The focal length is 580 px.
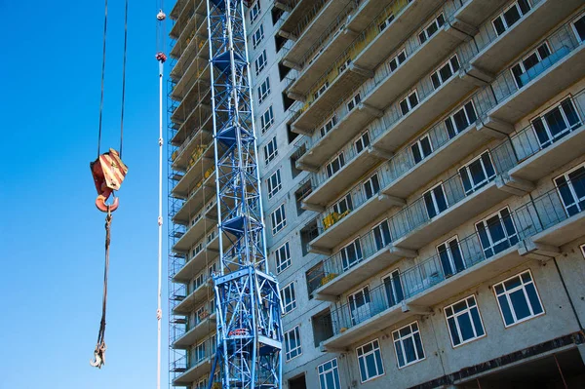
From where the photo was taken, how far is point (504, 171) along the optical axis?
24484mm

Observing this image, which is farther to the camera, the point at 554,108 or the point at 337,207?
the point at 337,207

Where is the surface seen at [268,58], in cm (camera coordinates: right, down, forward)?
(-187, -1066, 4497)

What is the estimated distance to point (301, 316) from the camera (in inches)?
1363

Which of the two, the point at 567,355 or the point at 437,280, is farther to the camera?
the point at 437,280

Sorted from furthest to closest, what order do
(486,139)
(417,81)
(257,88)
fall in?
(257,88)
(417,81)
(486,139)

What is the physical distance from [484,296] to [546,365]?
139 inches

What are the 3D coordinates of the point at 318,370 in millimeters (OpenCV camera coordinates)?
(1444, 9863, 32188)

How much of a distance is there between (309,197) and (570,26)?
1631 cm

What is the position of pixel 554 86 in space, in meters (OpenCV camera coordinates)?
(10.38, -4.29, 22.84)

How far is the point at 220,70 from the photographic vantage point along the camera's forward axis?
1827 inches

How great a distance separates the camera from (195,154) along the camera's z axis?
5178cm

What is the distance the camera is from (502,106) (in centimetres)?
2372

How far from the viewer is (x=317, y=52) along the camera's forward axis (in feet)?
127

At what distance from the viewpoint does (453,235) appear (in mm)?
26391

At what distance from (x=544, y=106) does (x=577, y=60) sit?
8.60ft

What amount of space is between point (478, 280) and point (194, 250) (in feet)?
103

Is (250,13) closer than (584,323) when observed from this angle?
No

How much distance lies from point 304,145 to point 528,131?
661 inches

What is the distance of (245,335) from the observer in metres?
33.0

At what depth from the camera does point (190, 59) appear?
189ft

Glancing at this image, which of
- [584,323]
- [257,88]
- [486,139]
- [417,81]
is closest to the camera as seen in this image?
[584,323]

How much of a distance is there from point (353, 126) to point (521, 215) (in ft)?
39.5
